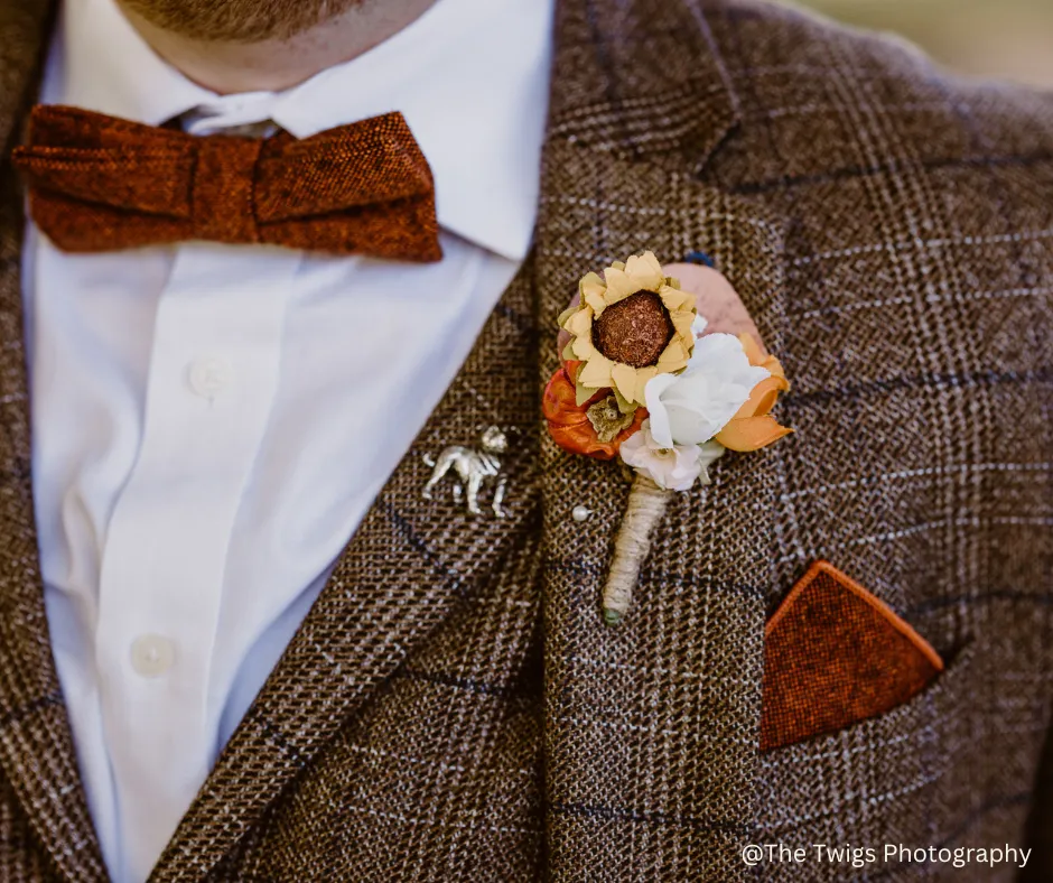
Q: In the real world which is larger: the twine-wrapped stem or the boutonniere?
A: the boutonniere
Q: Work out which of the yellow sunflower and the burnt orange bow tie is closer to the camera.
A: the yellow sunflower
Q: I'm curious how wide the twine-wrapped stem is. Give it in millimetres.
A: about 10 millimetres
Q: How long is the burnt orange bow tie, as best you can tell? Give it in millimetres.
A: about 126 millimetres
